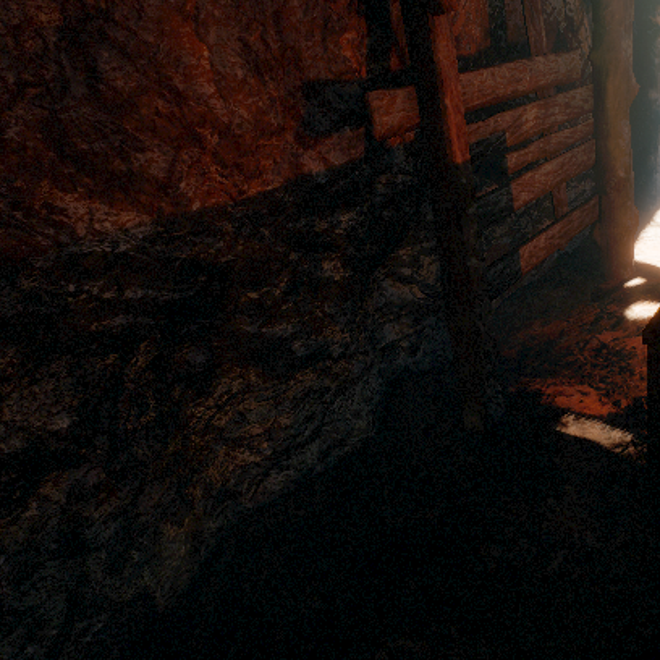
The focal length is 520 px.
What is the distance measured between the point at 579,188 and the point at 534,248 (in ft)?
7.71

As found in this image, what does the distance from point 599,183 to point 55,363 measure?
15.2 feet

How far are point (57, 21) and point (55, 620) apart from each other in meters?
2.57

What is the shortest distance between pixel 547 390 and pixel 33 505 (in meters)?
3.31

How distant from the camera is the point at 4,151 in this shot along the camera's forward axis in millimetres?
2170

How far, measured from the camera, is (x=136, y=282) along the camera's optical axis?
2.67 m

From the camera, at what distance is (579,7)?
4932 millimetres

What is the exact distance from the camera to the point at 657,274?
4.78 metres

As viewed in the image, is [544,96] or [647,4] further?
[647,4]

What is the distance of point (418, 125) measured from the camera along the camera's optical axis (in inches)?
115

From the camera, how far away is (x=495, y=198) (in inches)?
141

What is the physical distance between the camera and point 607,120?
435cm

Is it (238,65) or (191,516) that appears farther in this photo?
(191,516)

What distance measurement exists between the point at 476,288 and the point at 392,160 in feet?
3.45

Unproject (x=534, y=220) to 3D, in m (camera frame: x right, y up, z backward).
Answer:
(2.21, 1.18, -5.32)

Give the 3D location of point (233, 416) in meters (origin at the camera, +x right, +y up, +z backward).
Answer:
(-0.60, -0.55, -3.44)

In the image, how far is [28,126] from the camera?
220 cm

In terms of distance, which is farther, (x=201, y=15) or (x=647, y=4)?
(x=647, y=4)

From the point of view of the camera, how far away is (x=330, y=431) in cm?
383

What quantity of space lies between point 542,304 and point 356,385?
2422 mm

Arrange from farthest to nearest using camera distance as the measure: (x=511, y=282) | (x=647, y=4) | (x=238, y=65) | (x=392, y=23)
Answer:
(x=647, y=4) → (x=511, y=282) → (x=392, y=23) → (x=238, y=65)

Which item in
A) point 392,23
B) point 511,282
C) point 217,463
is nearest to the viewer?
point 392,23

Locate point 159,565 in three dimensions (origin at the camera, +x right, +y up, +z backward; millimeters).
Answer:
(-910, -1279, -3004)
